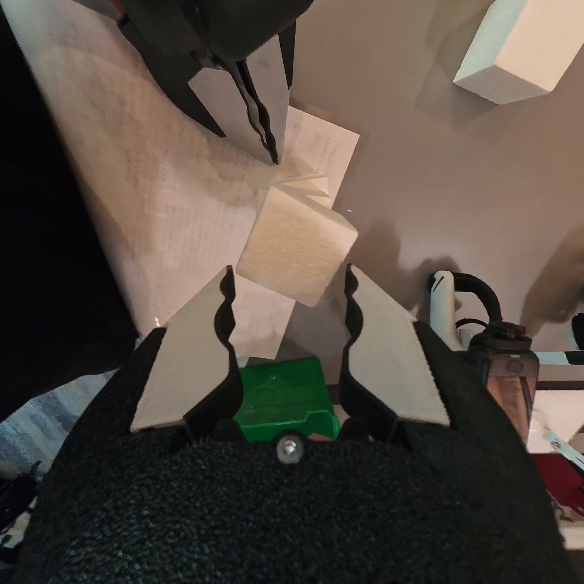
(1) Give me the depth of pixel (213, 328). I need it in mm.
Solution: 89 millimetres.
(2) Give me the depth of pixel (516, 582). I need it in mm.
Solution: 36 millimetres.
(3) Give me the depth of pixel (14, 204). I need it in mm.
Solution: 182 millimetres.
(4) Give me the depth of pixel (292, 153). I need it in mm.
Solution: 233 millimetres.
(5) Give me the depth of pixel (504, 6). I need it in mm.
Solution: 170 millimetres.
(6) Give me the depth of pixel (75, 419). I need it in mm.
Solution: 1655 millimetres.
